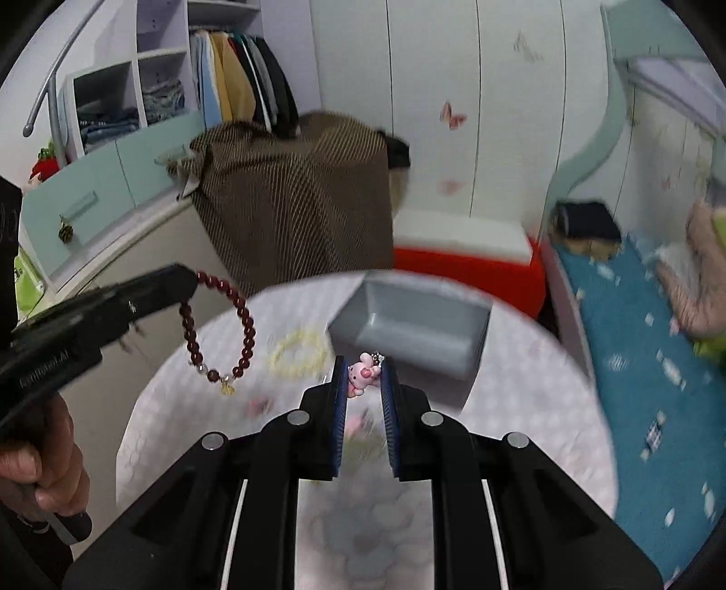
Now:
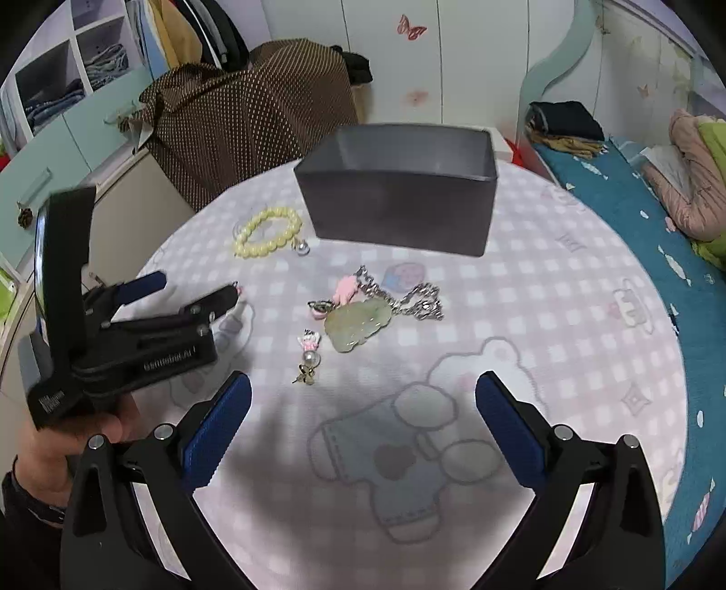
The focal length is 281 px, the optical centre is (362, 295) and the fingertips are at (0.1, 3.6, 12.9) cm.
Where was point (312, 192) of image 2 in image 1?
[337, 345]
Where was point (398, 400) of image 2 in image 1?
[374, 509]
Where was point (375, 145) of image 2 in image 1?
[399, 305]
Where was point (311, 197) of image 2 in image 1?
[338, 350]
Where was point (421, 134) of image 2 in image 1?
[437, 302]
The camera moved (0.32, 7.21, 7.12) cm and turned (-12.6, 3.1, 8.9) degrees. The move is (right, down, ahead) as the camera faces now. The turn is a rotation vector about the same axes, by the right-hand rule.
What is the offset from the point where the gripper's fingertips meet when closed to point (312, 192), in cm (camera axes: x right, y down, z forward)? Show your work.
Match in image 1: (337, 345)
Lens distortion: too large to triangulate
Estimated depth ~ 19.6 cm
Right of the camera ~ -3.7 cm
Down from the camera ~ -7.7 cm
From the fingertips = (right, down, depth) - fingertips = (-3.7, -7.7, 19.6) - (0.1, 3.6, 12.9) = (-3.8, -11.3, 6.7) cm
Between the fingers? no
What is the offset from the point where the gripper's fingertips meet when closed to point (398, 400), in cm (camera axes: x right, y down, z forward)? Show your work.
Match in image 1: (374, 509)
Lens distortion: too large to triangulate
Estimated depth ~ 14.7 cm
Right of the camera ~ 2.0 cm
Down from the camera ~ 5.8 cm
From the fingertips = (right, down, depth) - fingertips = (2.0, 5.8, 14.7) - (0.1, 3.6, 12.9) = (1.9, 2.2, 1.8) cm
Between the fingers? no
